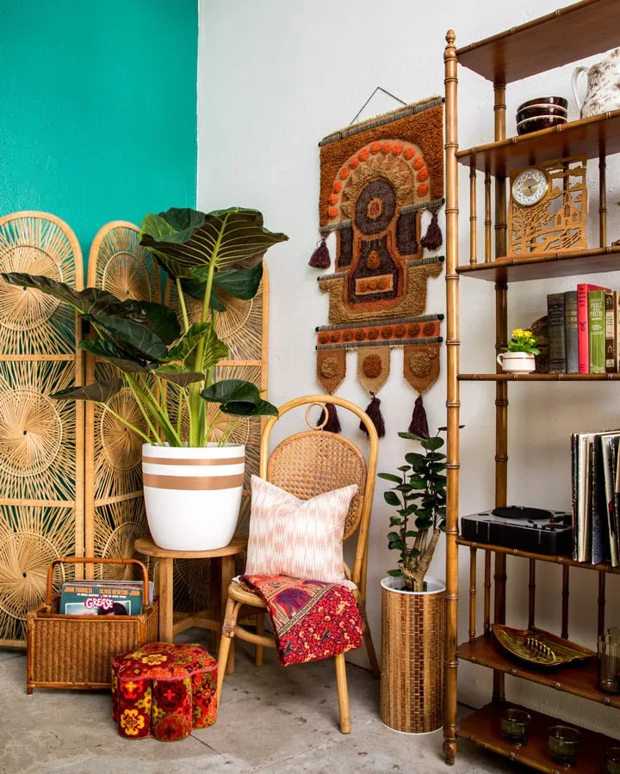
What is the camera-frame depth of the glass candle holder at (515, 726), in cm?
190.0
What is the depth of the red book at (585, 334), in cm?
178.9
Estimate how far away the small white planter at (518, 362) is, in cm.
187.7
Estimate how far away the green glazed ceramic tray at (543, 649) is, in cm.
193.4
